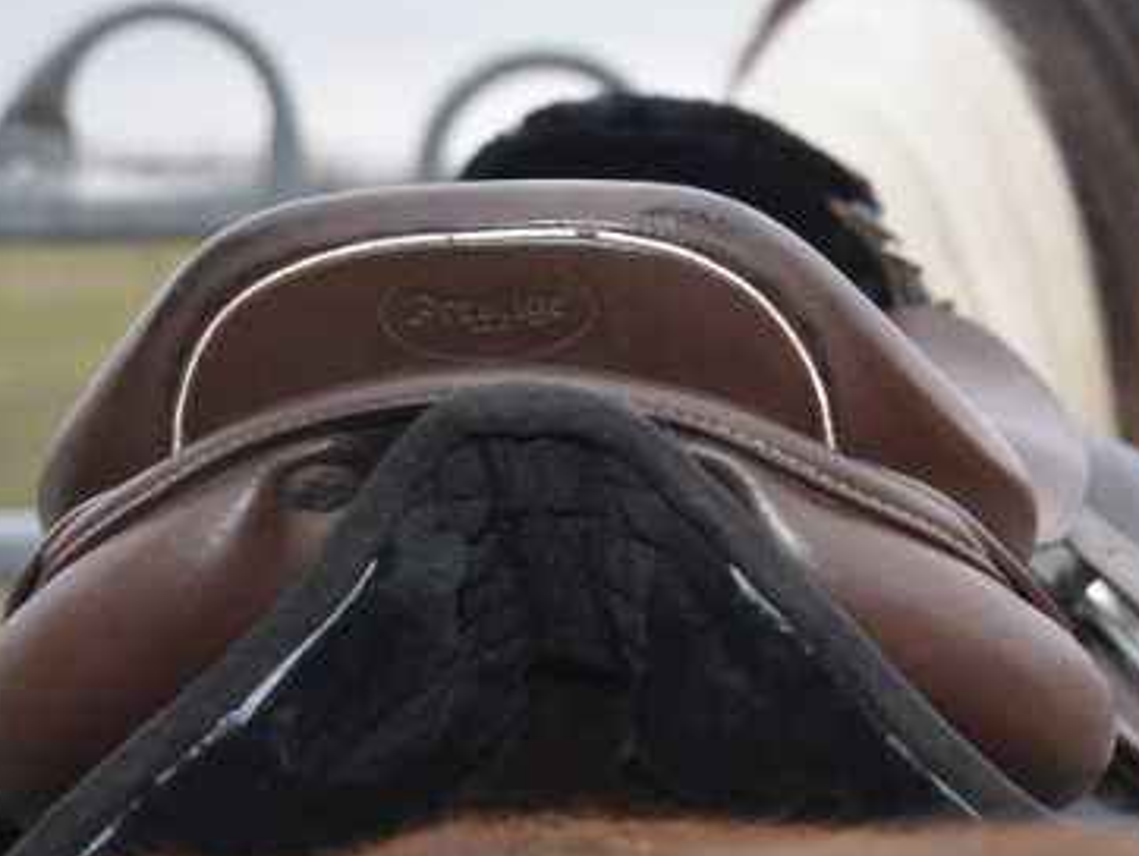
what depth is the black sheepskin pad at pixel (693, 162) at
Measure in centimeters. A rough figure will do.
Roughly 92 cm from the viewpoint.
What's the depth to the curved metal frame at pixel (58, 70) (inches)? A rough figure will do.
Approximately 65 in.
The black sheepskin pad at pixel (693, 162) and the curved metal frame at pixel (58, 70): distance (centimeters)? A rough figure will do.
Approximately 100 cm.
